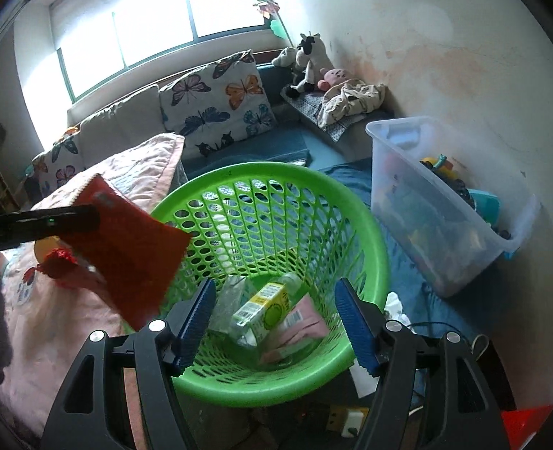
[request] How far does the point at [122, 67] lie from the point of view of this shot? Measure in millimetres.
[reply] Looks like 1254 mm.
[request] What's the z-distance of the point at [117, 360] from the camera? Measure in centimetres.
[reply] It's about 5.4 cm away.
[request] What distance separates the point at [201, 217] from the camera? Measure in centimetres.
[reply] About 30.8 cm from the camera.
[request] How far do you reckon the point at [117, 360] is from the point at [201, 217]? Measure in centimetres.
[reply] The distance is about 26.6 cm.
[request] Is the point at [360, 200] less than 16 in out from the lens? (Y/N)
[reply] Y
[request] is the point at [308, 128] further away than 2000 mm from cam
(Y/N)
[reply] N
